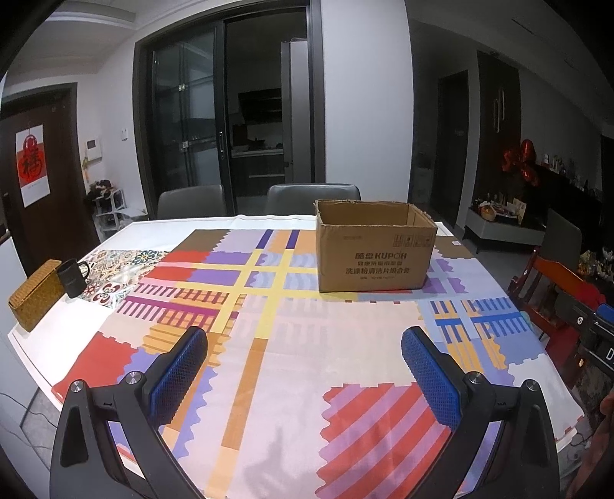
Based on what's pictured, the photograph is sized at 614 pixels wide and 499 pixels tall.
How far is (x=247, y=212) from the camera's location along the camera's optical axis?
2.993 metres

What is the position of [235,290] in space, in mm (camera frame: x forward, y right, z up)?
(499, -149, -65)

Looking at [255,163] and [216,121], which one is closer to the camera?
[216,121]

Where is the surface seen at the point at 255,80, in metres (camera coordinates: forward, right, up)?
(2.784, -0.740, 2.762)

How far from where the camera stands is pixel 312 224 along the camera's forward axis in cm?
81.6

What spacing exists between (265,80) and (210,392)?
386.9 centimetres

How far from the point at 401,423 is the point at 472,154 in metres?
2.899

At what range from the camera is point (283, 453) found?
0.214 metres

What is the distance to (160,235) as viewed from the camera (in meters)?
0.805

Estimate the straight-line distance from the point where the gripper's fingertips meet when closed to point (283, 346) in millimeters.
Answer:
262

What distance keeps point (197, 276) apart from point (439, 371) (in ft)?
1.874

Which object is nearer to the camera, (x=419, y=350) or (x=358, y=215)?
(x=419, y=350)

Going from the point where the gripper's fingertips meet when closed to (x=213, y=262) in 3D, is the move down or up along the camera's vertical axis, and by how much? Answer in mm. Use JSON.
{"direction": "up", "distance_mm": 31}

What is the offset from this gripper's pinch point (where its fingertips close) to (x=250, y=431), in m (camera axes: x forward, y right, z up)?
(0.109, -0.069, -0.183)

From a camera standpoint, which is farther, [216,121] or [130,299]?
[216,121]

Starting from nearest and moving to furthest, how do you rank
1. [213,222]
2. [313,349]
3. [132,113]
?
[313,349] < [213,222] < [132,113]

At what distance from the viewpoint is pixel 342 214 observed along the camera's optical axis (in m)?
0.542

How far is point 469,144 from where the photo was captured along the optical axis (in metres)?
2.017

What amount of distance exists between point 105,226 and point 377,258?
2435mm

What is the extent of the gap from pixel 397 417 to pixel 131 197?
2.418 meters

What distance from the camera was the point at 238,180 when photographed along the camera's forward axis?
352.4cm

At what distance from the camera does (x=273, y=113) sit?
3.203 m

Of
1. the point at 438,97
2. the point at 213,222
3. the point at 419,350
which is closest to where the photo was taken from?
the point at 419,350

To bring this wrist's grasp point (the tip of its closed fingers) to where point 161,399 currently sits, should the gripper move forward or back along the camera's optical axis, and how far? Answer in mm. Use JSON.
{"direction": "back", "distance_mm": 70}

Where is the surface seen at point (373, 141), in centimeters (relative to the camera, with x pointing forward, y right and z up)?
(137.1, 45.9, 78.6)

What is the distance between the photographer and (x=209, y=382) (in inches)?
11.87

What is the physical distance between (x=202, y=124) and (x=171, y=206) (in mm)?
950
